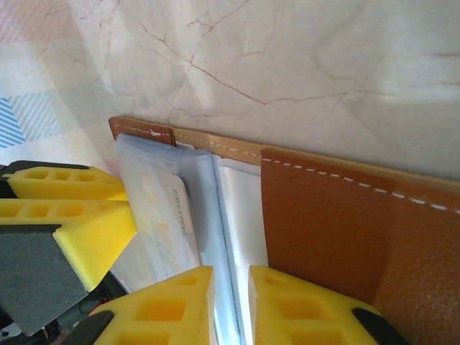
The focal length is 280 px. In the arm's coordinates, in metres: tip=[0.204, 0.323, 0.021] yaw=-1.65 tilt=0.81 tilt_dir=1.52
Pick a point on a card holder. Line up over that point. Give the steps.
Card holder: pixel (366, 231)
Spot straight below the gripper: (249, 266)
Error right in the picture ≈ 0.033 m
Error up in the picture ≈ 0.036 m
Picture right, in the arm's axes = (cos(yaw), sin(yaw)) = (cos(-1.65), sin(-1.65)) = (-0.079, -0.997)
Picture up, in the arm's axes = (-sin(yaw), cos(yaw)) = (0.997, -0.079)
Move = error right × picture right + error up × picture up = 0.033 × (-0.079, -0.997) + 0.036 × (0.997, -0.079) = (0.033, -0.036) m
New position = tip + move = (0.204, 0.323) + (0.033, -0.036) = (0.237, 0.287) m
Distance to move = √(0.033² + (-0.036)²) = 0.049 m
Already lined up (within 0.02 m)? 0.049 ≥ 0.02, so no
